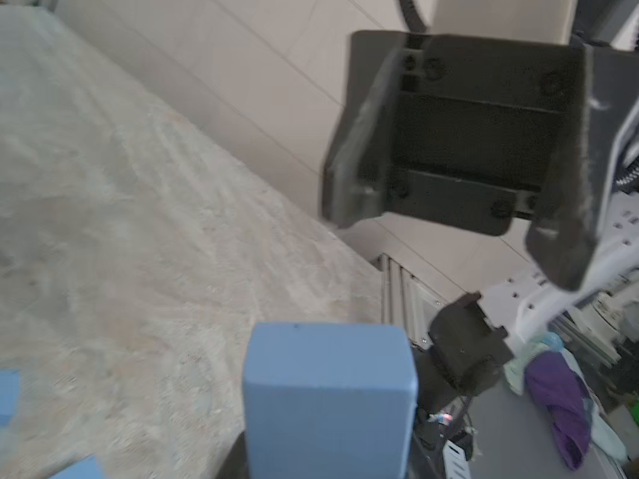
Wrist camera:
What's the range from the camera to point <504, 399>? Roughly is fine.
roughly 26 in
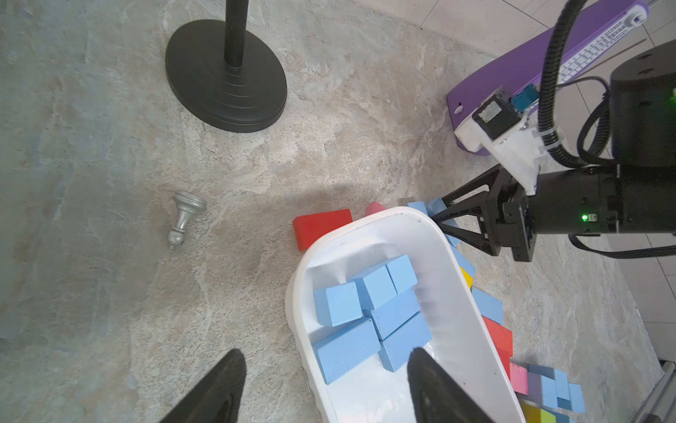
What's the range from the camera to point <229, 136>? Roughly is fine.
roughly 9 in
